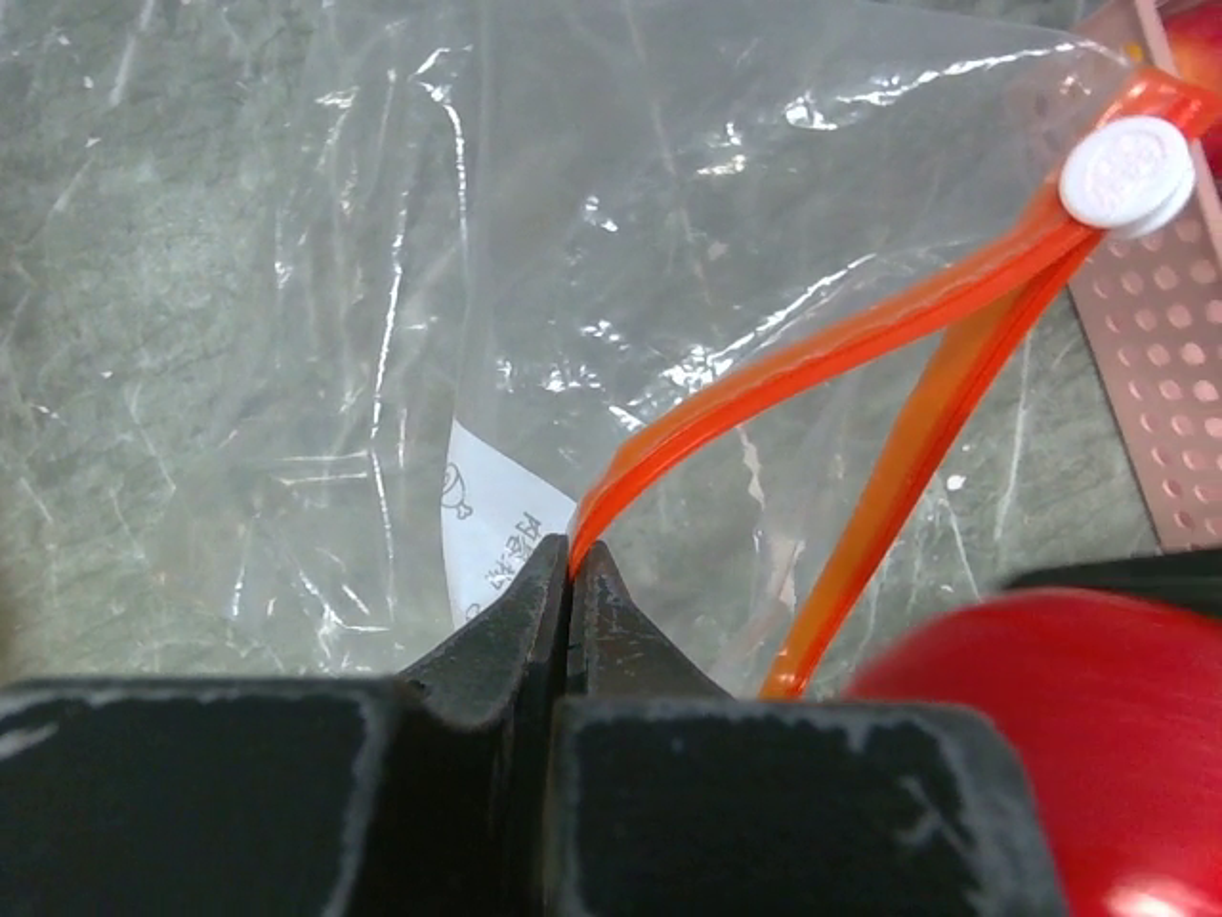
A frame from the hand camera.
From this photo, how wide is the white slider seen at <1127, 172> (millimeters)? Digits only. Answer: 17
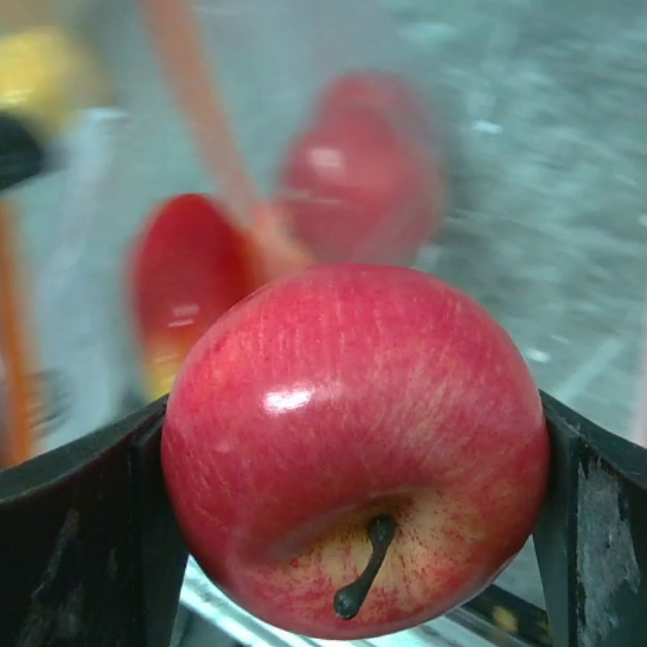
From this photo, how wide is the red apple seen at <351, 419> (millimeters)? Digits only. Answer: 74
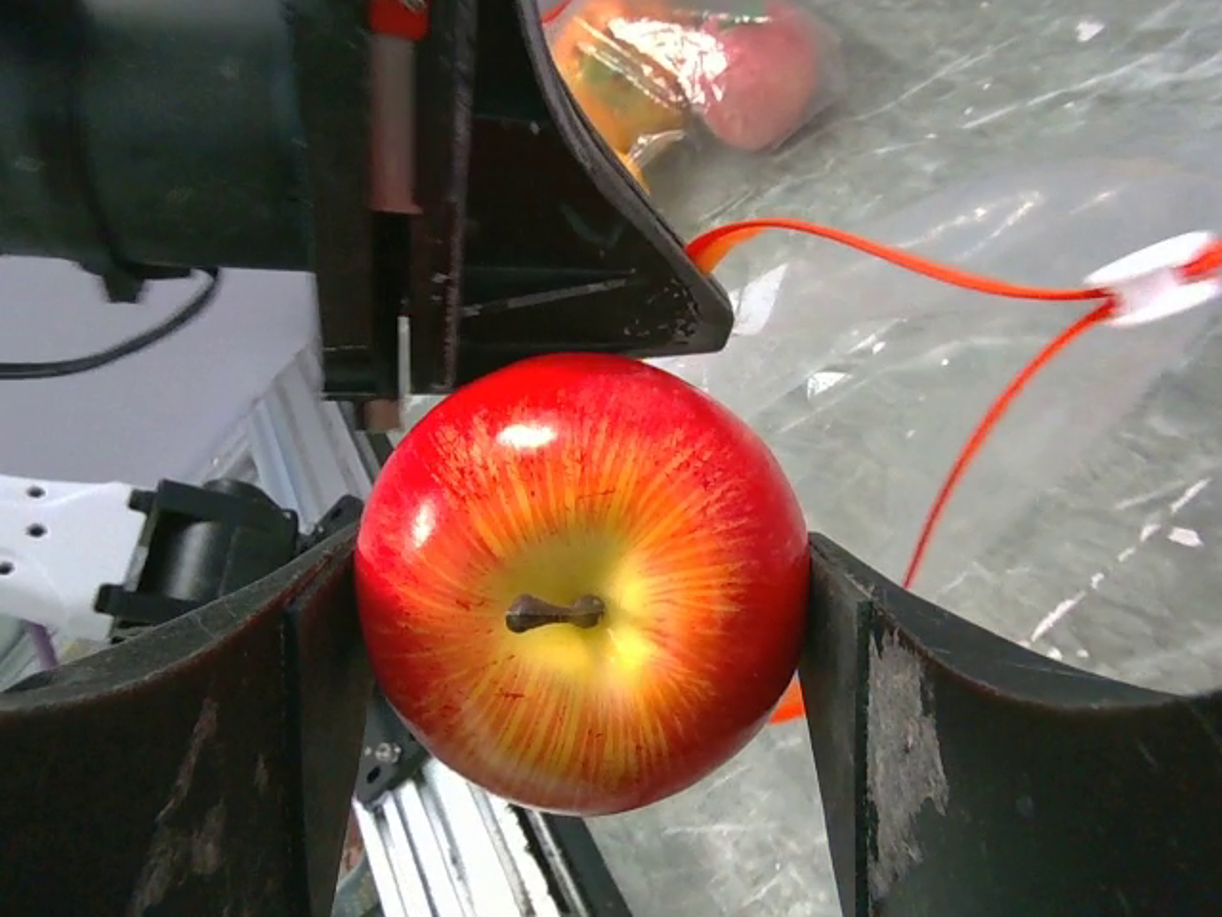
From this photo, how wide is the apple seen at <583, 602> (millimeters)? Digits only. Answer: 71
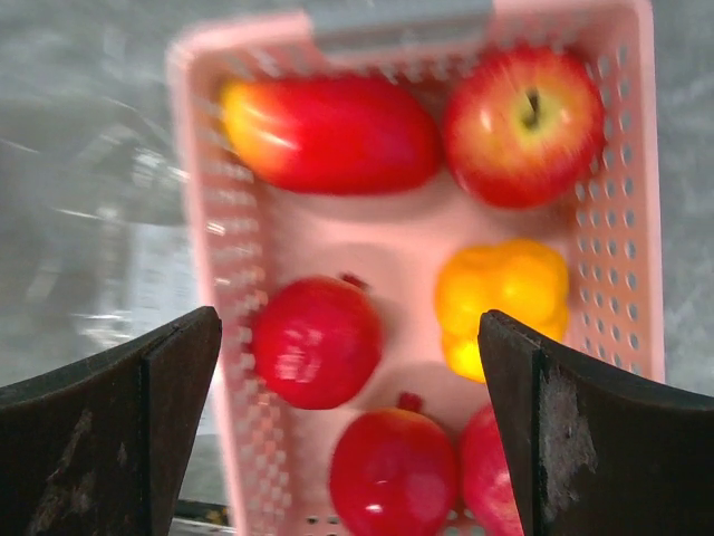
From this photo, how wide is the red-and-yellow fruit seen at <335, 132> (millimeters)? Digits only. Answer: 59
